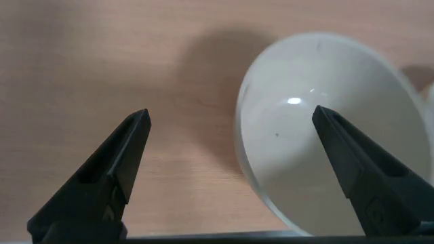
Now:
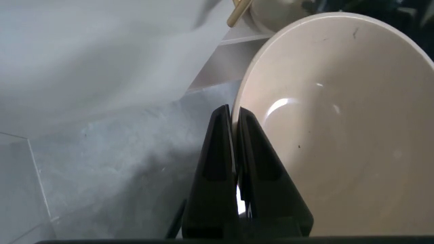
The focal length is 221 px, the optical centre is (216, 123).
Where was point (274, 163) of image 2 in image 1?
on the gripper
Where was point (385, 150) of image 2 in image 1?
out of view
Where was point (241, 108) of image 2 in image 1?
on the gripper
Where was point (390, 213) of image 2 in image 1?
out of view
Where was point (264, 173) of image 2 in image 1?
on the gripper
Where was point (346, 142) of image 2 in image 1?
out of view
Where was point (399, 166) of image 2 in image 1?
out of view
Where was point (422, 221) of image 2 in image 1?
out of view
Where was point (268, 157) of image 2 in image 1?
on the gripper
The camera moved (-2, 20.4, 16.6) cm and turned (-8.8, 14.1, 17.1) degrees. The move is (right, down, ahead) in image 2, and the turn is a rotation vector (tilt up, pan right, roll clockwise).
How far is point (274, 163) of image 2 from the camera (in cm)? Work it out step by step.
Same point in image 1: it moves with the camera, so can't triangulate
Depth by eye ≈ 8.5 cm
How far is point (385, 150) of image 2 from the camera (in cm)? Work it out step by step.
Same point in image 1: out of view, so can't triangulate
Depth by eye ≈ 15.7 cm
